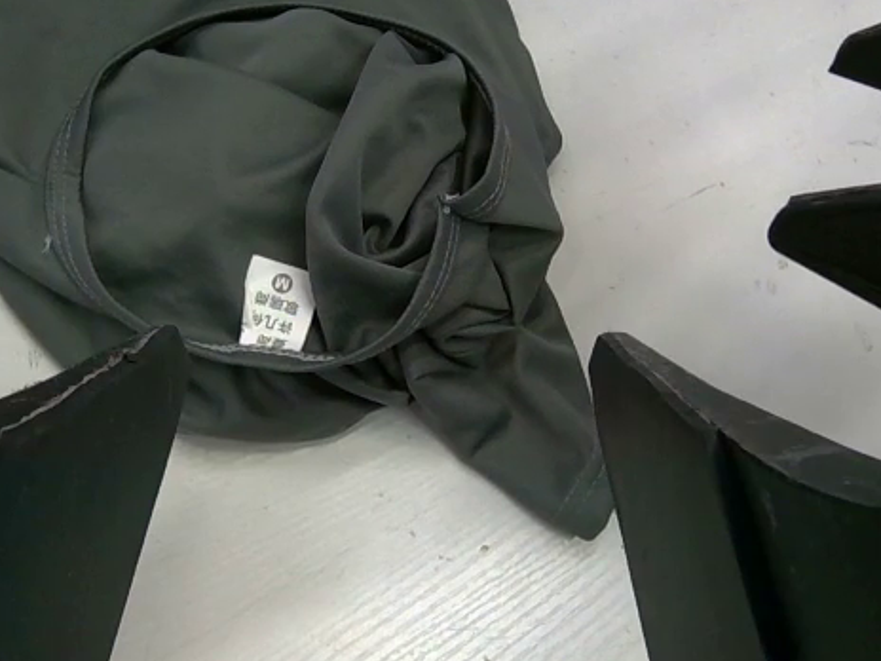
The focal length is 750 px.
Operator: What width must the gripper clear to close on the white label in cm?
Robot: 2.3
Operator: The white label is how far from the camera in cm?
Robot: 25.1
